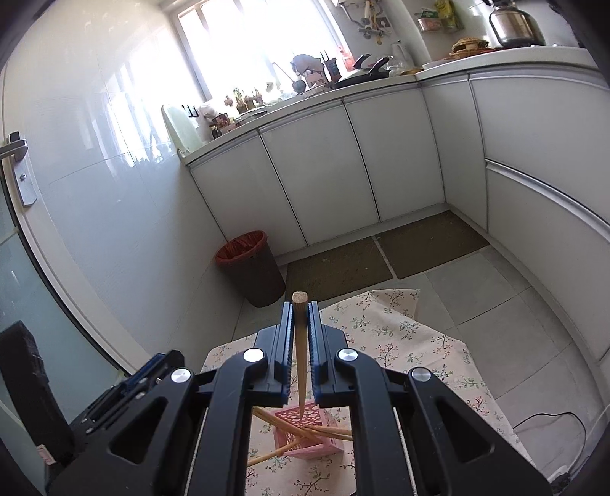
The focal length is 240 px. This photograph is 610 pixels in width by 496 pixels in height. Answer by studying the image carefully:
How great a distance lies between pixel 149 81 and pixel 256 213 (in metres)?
0.955

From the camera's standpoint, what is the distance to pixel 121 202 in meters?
0.586

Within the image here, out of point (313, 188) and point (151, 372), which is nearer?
point (151, 372)

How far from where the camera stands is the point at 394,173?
103.5cm

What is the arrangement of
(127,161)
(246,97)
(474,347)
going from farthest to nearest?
(246,97) → (127,161) → (474,347)

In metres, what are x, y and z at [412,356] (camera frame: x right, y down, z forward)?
(0.209, 0.196, 0.375)

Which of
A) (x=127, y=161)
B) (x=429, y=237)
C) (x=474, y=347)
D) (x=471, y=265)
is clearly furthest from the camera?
(x=429, y=237)

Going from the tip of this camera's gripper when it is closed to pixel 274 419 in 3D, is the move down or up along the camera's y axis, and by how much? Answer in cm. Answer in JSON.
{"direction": "down", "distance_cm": 18.6}

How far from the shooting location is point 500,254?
74.1cm

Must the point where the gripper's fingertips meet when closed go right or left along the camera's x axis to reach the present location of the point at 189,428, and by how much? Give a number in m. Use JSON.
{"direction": "left", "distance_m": 0.034}

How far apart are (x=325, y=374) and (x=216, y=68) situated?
1.956 m

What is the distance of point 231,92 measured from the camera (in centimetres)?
133.6

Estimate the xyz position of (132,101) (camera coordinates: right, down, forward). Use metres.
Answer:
(-0.723, -0.645, 0.652)

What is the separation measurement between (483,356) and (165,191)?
127.3cm

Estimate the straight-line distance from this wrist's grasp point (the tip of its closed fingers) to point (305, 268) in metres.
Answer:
1.109

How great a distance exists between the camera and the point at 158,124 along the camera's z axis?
0.829 meters

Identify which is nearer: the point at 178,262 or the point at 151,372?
the point at 151,372

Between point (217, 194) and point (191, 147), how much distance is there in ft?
0.999

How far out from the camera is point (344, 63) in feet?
3.901

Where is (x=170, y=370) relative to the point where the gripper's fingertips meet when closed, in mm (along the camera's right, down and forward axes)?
(-103, 56, 18)

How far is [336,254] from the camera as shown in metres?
1.237

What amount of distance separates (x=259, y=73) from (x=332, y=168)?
1023mm

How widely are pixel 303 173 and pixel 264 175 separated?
0.183 m

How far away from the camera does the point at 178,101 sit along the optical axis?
1.032 meters

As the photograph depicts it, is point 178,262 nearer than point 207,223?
Yes

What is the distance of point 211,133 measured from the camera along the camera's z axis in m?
1.338

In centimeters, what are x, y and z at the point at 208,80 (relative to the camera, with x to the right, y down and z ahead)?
(-69.6, -128.5, 131.4)
